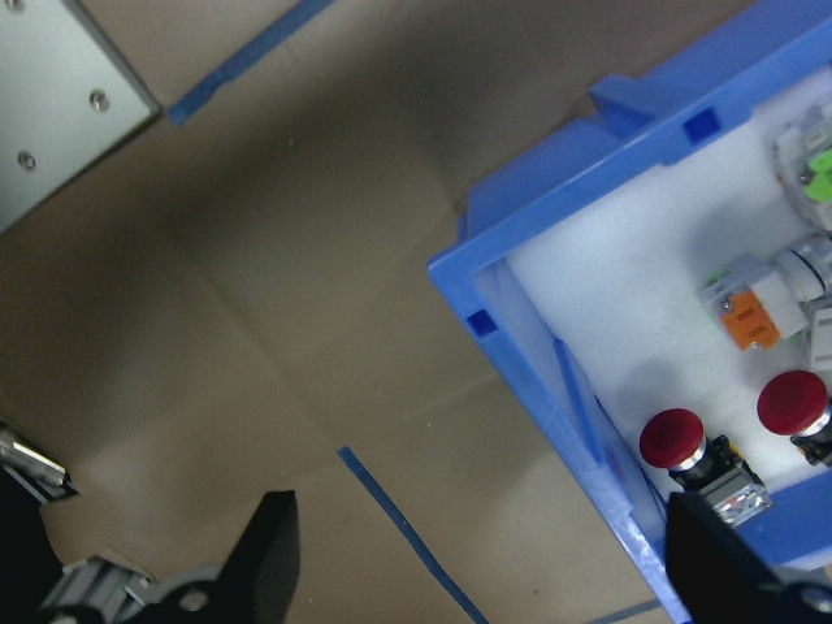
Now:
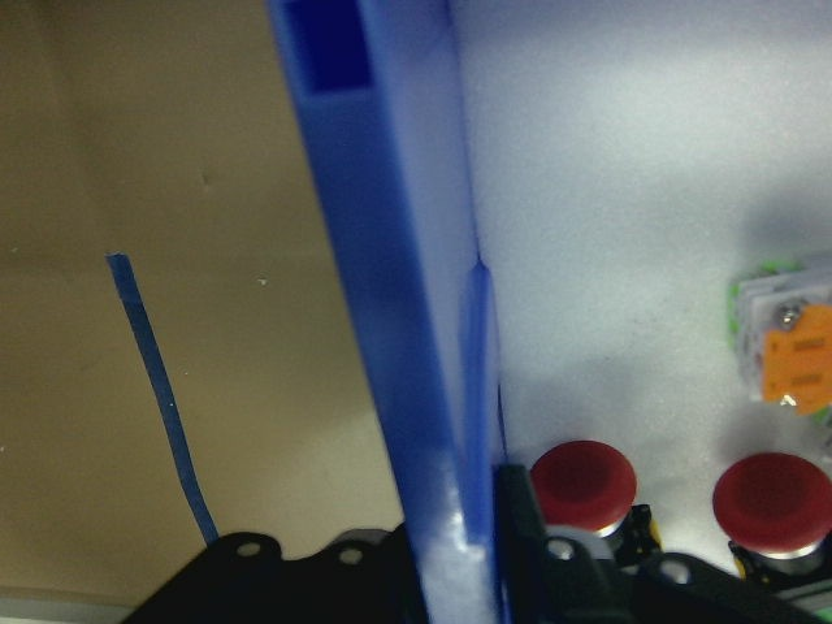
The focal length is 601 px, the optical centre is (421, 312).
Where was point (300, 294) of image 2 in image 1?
[461, 416]
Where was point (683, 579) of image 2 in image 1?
on the gripper
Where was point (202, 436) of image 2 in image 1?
[429, 532]
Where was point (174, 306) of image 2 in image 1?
[386, 454]
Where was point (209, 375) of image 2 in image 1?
[421, 489]
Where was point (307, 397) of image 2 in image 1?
[488, 479]
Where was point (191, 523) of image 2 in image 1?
[441, 597]
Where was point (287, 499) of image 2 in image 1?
[501, 554]
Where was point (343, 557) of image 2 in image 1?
on the gripper
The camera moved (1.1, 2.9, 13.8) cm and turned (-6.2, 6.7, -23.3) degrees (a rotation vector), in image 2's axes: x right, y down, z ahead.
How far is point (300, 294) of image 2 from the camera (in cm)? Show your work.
In image 1: (461, 416)
Lens distortion: small
With the camera's turn undone = (461, 416) rotated by (6.2, -6.7, 23.3) degrees = (361, 345)
Parallax in x = 361 - 300 = 61 px
Pixels from centre = 361 - 421 = -60 px
Depth = (focal length · move right - pixels from centre · move ahead) / parallax = (601 · 1.1 - (-60) · 13.8) / 61 = (661.1 - (-828)) / 61 = 1489.1 / 61 = 24.4 cm
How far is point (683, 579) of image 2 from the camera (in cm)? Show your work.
In image 1: it moves with the camera, so can't triangulate
Depth by eye ≈ 10.2 cm
